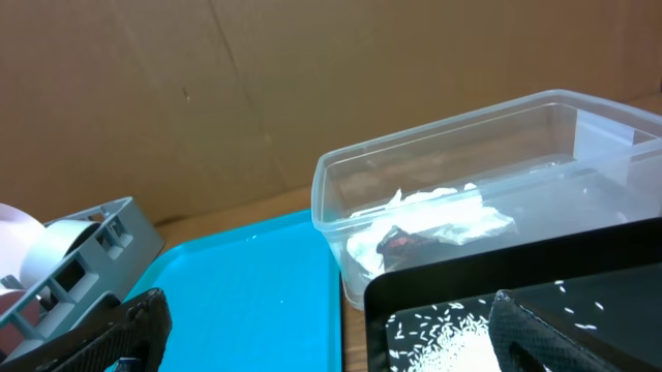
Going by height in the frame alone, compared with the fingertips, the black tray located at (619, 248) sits higher.
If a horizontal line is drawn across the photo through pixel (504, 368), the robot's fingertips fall above it.
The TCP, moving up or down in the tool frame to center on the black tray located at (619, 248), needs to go 9.1 cm down.
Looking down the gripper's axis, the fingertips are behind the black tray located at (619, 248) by 15.8 cm.
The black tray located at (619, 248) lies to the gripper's right.
